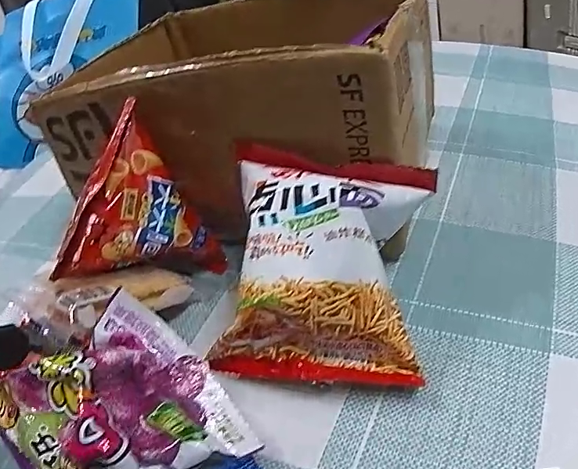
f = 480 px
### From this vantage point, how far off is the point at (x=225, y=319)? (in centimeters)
23.4

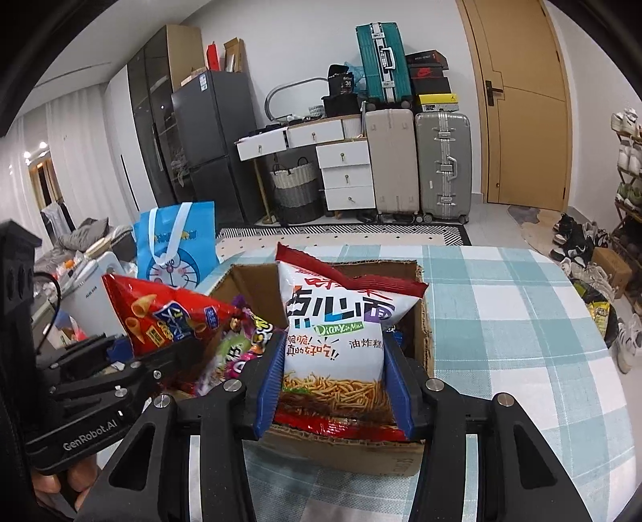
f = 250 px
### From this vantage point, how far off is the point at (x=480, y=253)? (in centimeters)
41.7

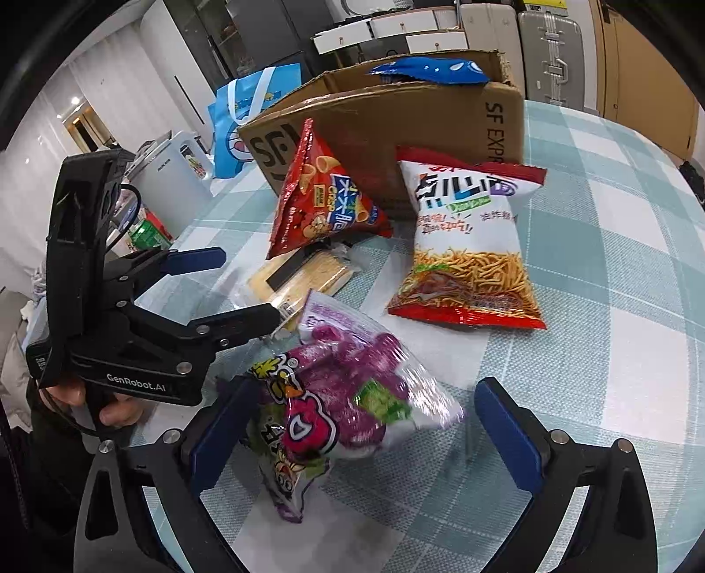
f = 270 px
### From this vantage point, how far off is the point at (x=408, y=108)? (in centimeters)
12.1

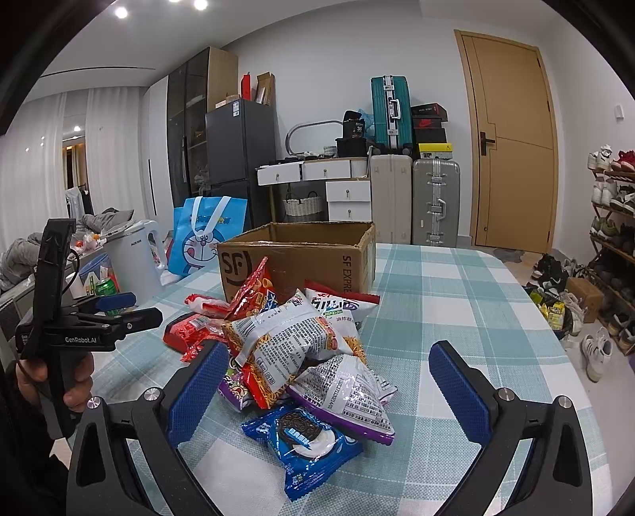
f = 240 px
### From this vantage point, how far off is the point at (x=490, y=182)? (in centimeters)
219.7

